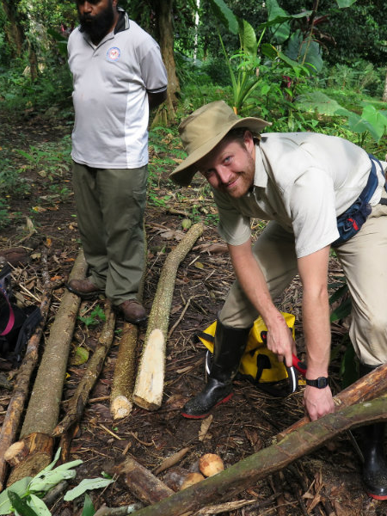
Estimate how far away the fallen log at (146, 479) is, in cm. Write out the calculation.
Endpoints: (118, 463), (161, 500)
Real size ≈ 25.7 cm
Size in the image = √((161 − 118)² + (500 − 463)²) = 57 px
Focal length ≈ 470 px
Distance from the camera = focal length × real size ÷ size in the image = 470 × 25.7 ÷ 57 = 211.9 cm
